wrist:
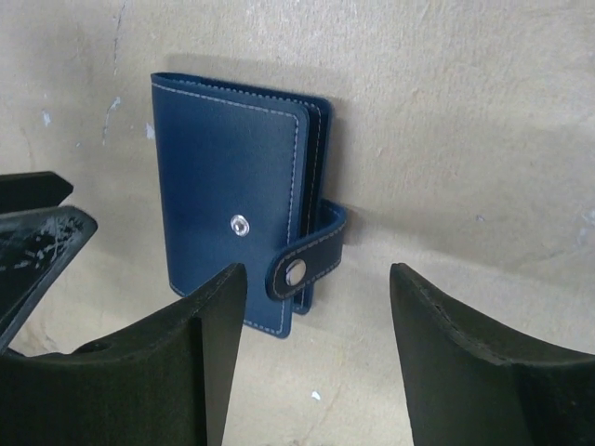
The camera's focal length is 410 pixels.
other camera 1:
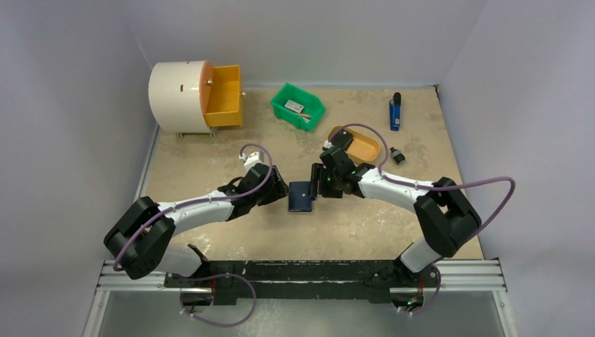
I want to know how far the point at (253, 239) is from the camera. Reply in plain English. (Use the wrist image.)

The distance between the lens and the point at (253, 239) is 16.8 cm.

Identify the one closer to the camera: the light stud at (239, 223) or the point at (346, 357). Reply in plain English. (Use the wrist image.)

Of the light stud at (239, 223) and the point at (346, 357), the lower depth value goes to the light stud at (239, 223).

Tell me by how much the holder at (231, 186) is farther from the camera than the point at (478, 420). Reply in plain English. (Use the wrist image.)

How much farther the holder at (231, 186) is than the point at (478, 420) from the camera: 10.0 cm.

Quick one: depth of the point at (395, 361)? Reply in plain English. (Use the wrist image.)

The point at (395, 361) lies at roughly 19.0 cm from the camera.

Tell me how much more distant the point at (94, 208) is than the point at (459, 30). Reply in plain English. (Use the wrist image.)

Along the depth axis, the point at (94, 208) lies beyond the point at (459, 30) by 11.5 cm.

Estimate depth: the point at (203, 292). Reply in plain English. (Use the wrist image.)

The z-distance from the camera to the point at (203, 292) is 11.4 cm.

